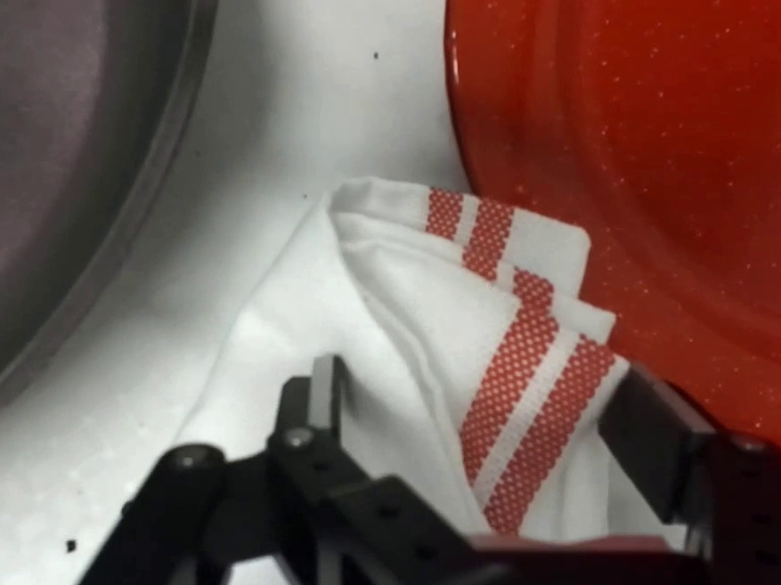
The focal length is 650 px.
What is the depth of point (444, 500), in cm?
14.5
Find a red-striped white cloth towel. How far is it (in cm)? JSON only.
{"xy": [423, 279], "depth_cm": 15.6}
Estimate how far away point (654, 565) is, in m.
0.095
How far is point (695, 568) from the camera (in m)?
0.094
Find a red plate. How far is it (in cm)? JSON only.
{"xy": [695, 125], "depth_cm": 19.9}
